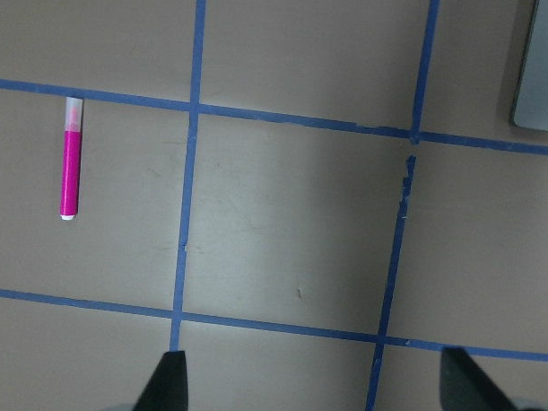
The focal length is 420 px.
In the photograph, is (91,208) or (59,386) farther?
(59,386)

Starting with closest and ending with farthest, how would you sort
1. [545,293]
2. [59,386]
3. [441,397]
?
1. [441,397]
2. [545,293]
3. [59,386]

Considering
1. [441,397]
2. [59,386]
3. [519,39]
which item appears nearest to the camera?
[441,397]

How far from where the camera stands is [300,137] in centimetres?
45.6

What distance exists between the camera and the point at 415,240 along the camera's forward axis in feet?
1.545

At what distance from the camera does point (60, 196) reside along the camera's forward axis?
1.547ft

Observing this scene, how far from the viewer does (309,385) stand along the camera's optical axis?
50.2 centimetres

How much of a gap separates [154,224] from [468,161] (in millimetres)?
357

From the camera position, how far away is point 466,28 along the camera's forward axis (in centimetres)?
43.4

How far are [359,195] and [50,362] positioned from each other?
419 mm

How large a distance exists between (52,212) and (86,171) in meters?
0.063

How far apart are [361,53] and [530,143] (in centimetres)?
20.9

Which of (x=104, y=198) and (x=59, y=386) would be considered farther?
(x=59, y=386)

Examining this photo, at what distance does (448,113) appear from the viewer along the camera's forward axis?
44.8 cm

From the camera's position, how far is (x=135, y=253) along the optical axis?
480mm

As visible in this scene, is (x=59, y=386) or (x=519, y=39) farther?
(x=59, y=386)

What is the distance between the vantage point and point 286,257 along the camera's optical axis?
1.567 ft

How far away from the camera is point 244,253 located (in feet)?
1.568

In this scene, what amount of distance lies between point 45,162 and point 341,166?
329 mm

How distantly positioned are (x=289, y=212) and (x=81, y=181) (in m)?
0.236

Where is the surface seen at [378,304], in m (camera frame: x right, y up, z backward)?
(0.122, -0.116, -0.484)

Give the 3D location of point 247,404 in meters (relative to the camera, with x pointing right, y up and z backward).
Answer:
(-0.033, -0.243, -0.507)

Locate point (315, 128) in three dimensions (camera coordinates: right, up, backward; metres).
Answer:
(0.045, 0.084, -0.454)
